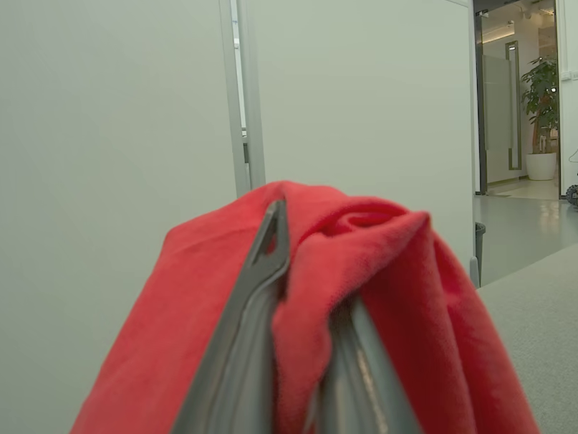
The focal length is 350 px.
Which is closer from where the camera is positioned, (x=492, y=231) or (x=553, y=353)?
(x=553, y=353)

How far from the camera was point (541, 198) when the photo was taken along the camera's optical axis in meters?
3.741

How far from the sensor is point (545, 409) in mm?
443

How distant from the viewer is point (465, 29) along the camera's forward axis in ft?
4.173

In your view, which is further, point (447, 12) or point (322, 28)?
point (447, 12)

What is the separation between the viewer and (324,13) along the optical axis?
913 mm

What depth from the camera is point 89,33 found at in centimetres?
61.8

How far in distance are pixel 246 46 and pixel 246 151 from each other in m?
0.248

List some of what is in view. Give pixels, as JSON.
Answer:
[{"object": "garment", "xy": [433, 348]}]

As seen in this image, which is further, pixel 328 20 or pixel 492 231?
pixel 492 231

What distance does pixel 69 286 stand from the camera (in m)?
0.647

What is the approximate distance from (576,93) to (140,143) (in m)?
4.167

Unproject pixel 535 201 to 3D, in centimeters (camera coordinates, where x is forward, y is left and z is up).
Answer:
(365.2, -258.2, 16.6)

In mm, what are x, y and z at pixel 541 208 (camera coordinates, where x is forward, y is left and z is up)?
(3348, -2428, 83)

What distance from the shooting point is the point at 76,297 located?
65.5 cm

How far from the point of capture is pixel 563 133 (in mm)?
3452

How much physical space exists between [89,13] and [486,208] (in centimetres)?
380.2

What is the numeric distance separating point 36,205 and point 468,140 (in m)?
1.390
